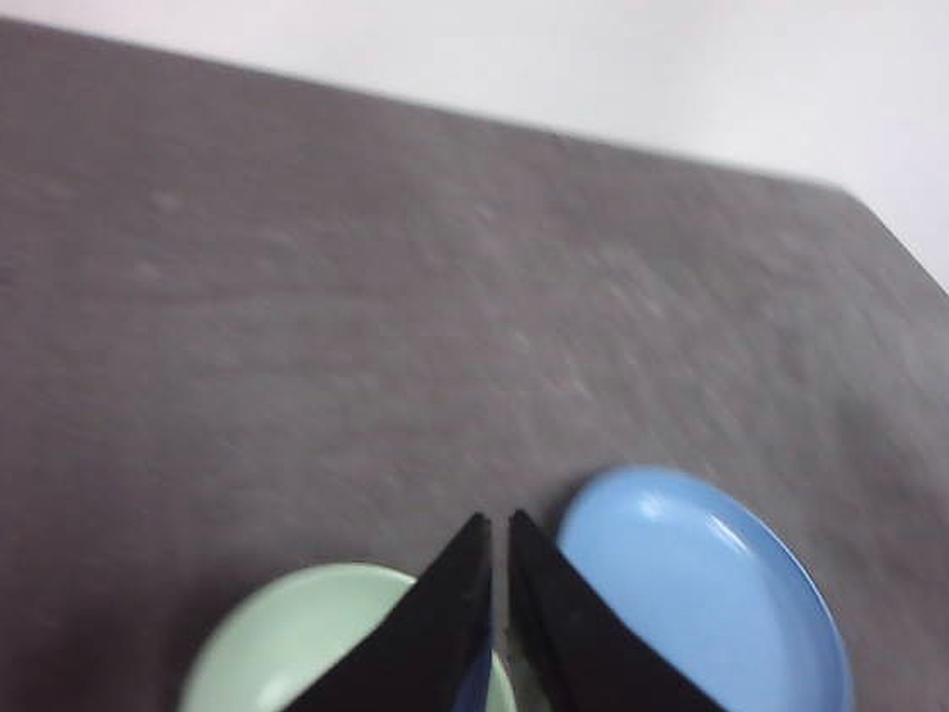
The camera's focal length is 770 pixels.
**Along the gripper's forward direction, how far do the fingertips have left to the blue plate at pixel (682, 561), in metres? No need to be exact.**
~0.32 metres

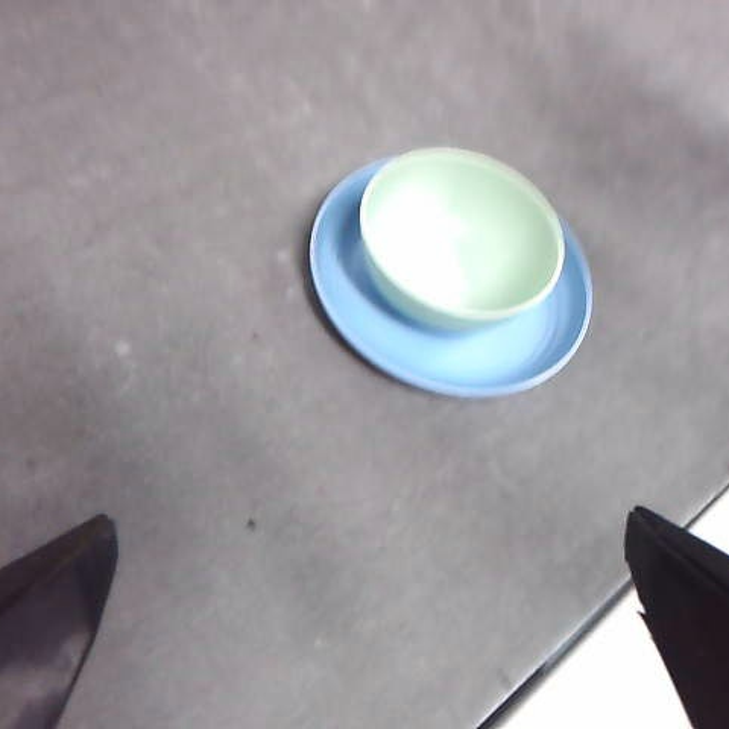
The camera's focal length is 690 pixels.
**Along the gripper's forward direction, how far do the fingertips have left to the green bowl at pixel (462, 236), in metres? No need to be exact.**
~0.41 metres

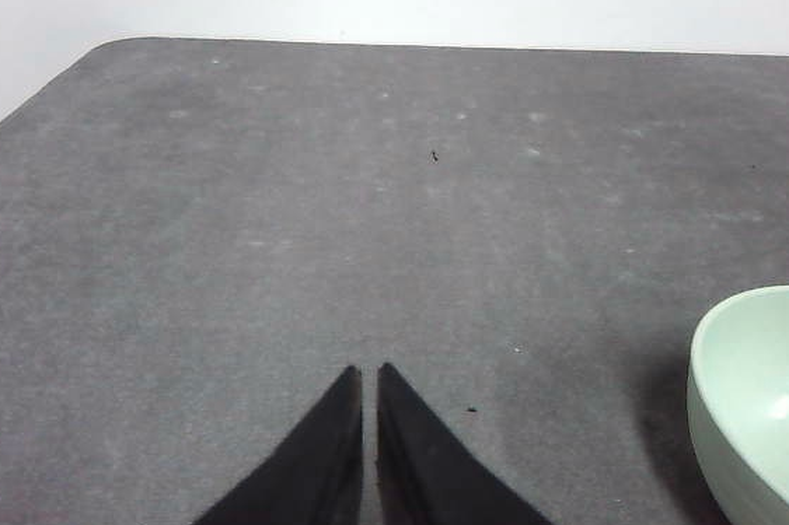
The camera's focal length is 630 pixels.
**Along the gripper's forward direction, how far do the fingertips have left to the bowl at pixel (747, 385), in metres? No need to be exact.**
~0.11 metres

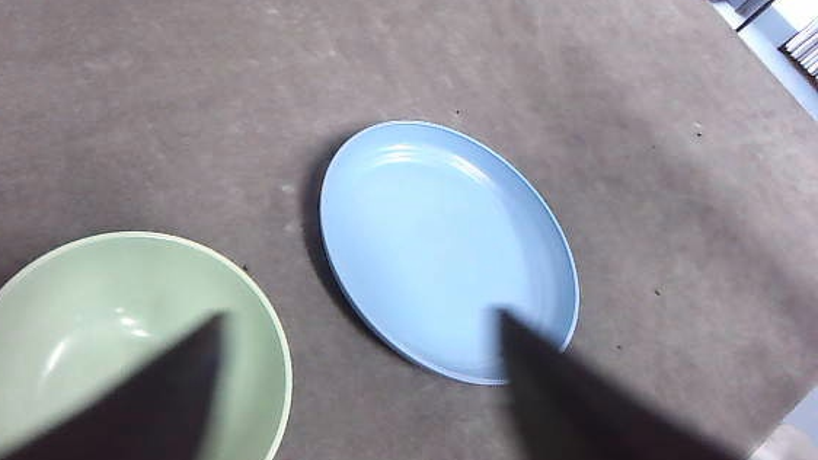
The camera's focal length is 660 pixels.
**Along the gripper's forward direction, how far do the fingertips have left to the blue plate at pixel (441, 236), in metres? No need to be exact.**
~0.32 metres

